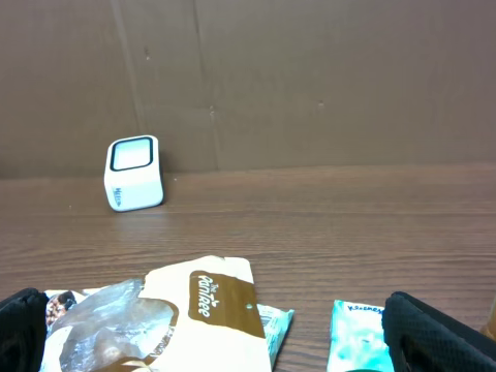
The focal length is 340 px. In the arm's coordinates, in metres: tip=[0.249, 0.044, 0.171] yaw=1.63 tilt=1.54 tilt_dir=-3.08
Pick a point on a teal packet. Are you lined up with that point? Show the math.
Teal packet: pixel (358, 347)
Going straight down, the gripper lands: below the image
Error right in the image: about 0.081 m
Error up in the image: about 0.100 m
Image right, in the arm's axes = (cos(yaw), sin(yaw)) = (cos(1.63), sin(1.63)) = (-0.059, 0.998)
Image up, in the arm's axes = (-sin(yaw), cos(yaw)) = (-0.998, -0.059)
Move = error right * image right + error up * image up = 0.081 * (-0.059, 0.998) + 0.100 * (-0.998, -0.059) = (-0.105, 0.075) m
Goal = tip + move = (0.249, 0.044) + (-0.105, 0.075) = (0.144, 0.119) m
Distance to move = sqrt((-0.105)^2 + 0.075^2) = 0.129 m
Lined up (within 0.02 m)? 0.129 >= 0.02, so no
